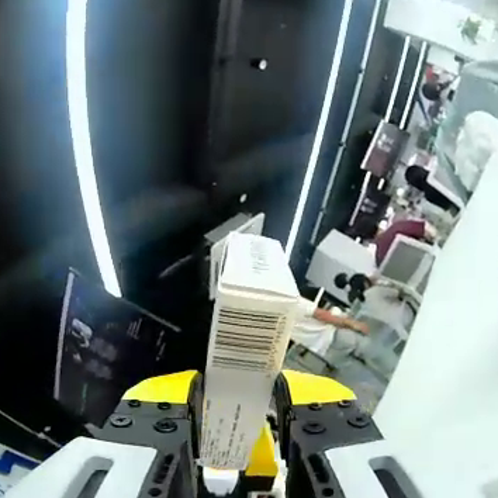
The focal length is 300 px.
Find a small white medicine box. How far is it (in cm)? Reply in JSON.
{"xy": [245, 321], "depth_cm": 9.5}
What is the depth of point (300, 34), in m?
2.946
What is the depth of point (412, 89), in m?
4.565
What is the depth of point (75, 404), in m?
0.860
